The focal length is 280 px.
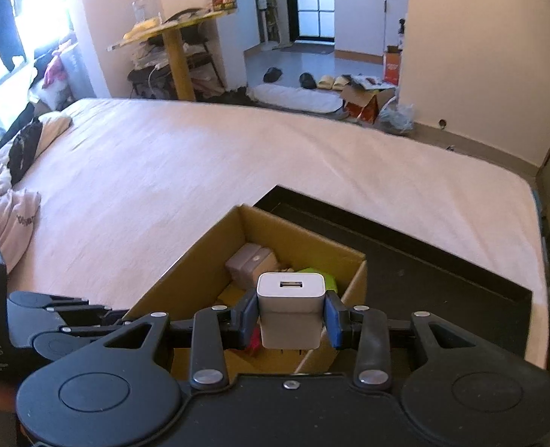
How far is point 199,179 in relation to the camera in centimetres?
52.0

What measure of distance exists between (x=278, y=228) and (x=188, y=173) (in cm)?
31.9

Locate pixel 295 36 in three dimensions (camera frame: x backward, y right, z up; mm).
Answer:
(-2837, 214, 2245)

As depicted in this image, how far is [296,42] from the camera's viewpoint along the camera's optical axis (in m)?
2.88

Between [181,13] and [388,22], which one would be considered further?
[388,22]

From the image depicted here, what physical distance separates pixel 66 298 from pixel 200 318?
210 millimetres

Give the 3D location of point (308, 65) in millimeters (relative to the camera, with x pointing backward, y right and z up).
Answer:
(-2229, 285, 1417)

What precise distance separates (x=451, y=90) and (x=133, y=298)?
1535 millimetres

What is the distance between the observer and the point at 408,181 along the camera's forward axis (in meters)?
0.45

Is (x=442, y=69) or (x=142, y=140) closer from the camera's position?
(x=142, y=140)

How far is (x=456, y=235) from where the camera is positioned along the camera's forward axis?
36.2 centimetres

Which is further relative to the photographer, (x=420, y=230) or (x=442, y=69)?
(x=442, y=69)

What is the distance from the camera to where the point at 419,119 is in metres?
1.32

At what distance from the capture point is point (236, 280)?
1.077ft

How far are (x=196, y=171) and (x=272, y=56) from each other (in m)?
2.54

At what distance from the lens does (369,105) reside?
1354 millimetres

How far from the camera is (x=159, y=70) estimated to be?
1345 mm

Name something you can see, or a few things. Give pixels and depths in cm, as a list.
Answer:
- black tray (435, 281): 32.2 cm
- white USB charger (290, 300): 11.9 cm
